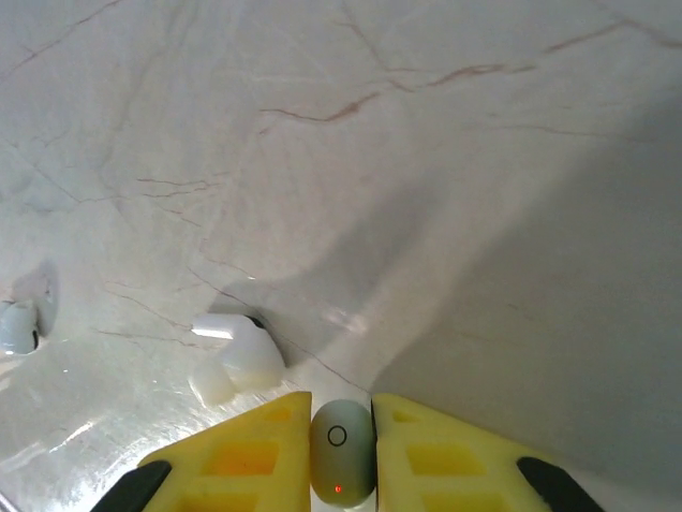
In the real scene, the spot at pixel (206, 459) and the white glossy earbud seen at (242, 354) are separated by 0.037 meters, point to point.
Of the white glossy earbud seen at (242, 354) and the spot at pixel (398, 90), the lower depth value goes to the spot at pixel (398, 90).
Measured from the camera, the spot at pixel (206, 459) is 0.065 meters away.
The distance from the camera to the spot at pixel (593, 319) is 0.070 meters.
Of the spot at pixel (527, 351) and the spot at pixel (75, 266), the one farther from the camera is the spot at pixel (75, 266).
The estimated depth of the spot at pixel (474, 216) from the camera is 0.077 meters.
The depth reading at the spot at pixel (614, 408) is 0.071 meters.
